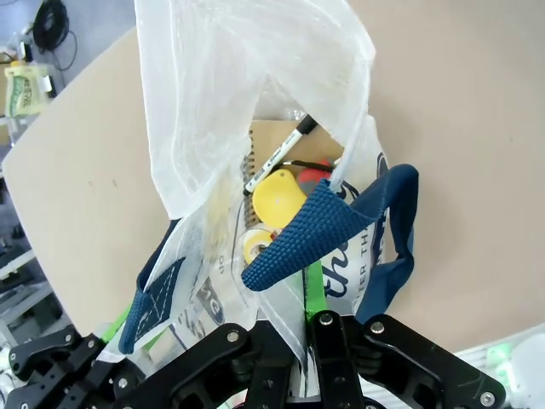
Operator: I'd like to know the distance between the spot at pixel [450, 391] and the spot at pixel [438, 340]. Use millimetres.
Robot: Approximately 362 millimetres
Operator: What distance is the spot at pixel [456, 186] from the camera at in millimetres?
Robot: Approximately 304 millimetres
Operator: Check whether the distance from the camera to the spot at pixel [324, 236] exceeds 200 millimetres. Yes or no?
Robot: No
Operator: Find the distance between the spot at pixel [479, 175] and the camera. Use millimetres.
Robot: Approximately 292 millimetres
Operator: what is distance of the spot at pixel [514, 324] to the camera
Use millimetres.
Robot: Approximately 309 millimetres
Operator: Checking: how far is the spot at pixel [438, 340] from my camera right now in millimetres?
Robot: Approximately 352 millimetres
